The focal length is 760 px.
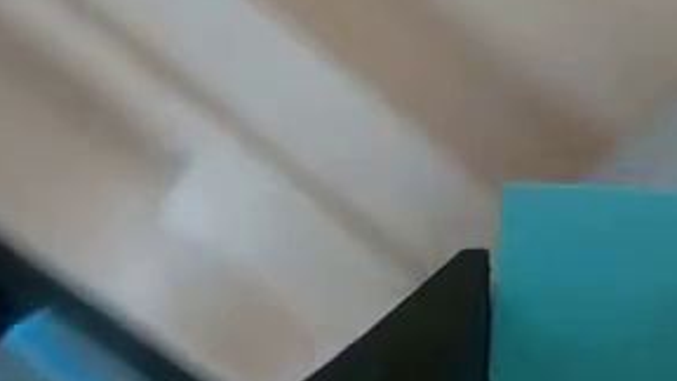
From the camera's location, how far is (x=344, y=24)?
22.9cm

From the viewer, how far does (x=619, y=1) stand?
19.7 cm

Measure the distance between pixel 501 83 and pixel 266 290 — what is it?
0.120 meters

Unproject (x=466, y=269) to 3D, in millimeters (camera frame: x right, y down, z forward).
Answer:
(16, 10, 95)

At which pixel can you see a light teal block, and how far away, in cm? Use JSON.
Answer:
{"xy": [610, 356], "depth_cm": 8.9}

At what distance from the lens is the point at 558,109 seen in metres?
0.218

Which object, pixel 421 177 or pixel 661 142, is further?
pixel 421 177

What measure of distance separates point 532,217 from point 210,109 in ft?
0.593

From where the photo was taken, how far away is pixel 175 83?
0.850 ft

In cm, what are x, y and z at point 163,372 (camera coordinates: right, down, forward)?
(-6.6, 7.1, 32.8)

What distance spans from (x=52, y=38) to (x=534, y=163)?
15.8 cm

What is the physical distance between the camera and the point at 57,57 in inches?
10.61

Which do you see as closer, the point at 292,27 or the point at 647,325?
the point at 647,325

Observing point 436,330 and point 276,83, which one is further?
point 276,83

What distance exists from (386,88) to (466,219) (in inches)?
1.98

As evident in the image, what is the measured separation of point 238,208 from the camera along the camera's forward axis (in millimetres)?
276

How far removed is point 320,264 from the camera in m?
0.276

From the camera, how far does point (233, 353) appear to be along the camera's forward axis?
31.2 centimetres
